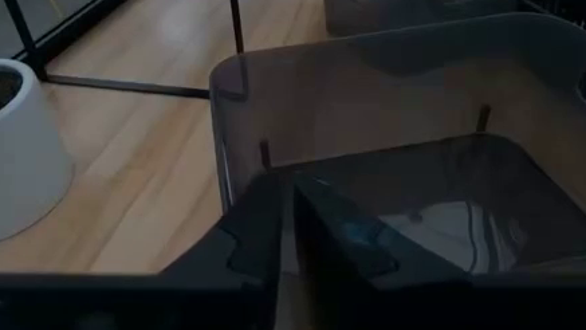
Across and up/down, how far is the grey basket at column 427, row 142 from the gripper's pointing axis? 10.6 cm to the right and 5.9 cm down.
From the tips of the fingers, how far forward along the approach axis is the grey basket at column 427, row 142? Around 17.2 cm.
